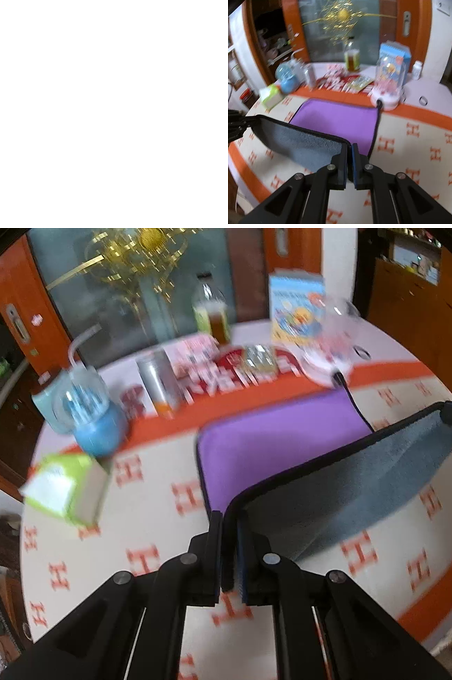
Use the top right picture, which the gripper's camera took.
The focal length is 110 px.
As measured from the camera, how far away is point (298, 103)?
1.381 feet

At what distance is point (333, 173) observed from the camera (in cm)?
7.3

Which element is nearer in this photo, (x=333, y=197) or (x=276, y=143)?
(x=333, y=197)

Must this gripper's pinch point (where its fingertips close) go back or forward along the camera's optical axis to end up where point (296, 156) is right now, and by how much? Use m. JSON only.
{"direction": "forward", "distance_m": 0.086}

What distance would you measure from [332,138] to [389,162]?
18.2 cm

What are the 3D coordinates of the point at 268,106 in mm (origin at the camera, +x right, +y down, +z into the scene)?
(-341, -32, 414)

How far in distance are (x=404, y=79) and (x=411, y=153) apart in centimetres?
36.4

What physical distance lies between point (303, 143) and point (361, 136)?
0.17 meters

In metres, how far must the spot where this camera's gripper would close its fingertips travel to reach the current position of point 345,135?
0.17

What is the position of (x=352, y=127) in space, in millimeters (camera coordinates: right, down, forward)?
(38, 45, 306)

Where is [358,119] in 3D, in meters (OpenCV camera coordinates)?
(0.057, 0.025, 0.321)

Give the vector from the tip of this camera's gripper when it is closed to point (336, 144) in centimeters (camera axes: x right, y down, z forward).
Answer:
(-1.7, 0.2, 1.9)

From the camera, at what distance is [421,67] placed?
400mm

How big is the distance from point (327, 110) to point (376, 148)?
8.02 inches

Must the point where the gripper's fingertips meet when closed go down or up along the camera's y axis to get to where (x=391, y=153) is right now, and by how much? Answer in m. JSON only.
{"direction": "down", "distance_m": 0.065}

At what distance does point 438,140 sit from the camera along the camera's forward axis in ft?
0.74

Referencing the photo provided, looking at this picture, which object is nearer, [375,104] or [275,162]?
[275,162]

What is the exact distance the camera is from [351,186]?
0.664 feet

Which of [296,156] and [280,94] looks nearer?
[296,156]

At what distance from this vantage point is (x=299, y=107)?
1.278ft

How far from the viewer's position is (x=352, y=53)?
0.45m

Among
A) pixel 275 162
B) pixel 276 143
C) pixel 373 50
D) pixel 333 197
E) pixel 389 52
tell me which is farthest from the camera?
pixel 373 50

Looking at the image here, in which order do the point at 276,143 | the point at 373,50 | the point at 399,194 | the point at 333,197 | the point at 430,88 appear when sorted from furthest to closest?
the point at 373,50, the point at 430,88, the point at 276,143, the point at 333,197, the point at 399,194

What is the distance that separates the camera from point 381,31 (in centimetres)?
44.2

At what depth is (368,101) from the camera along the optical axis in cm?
37.5

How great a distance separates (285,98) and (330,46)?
0.47m

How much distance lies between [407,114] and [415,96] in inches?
5.17
